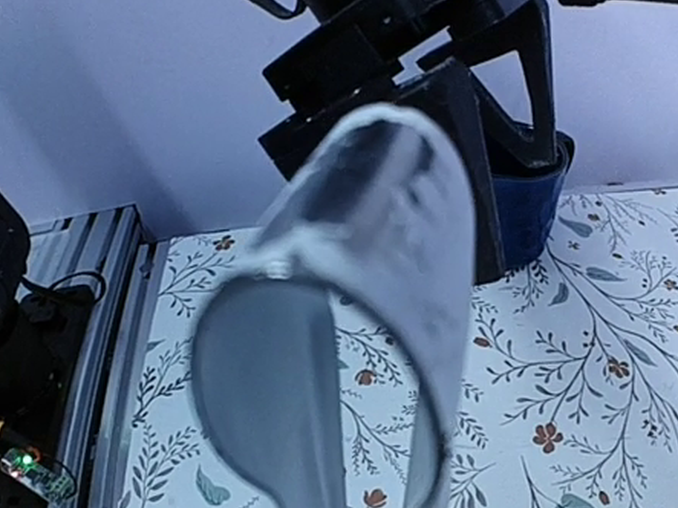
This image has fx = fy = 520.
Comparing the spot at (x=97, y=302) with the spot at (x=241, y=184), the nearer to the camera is the spot at (x=97, y=302).
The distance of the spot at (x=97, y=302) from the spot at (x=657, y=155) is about 585 mm.
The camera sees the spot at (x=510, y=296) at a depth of 357 mm.
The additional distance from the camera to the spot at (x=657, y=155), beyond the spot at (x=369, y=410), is 212 mm.
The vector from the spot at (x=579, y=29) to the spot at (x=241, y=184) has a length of 352 mm.
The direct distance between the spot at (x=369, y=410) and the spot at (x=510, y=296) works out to 137 mm.
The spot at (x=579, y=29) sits 416 mm from the camera.
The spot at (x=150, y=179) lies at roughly 479 mm from the camera.
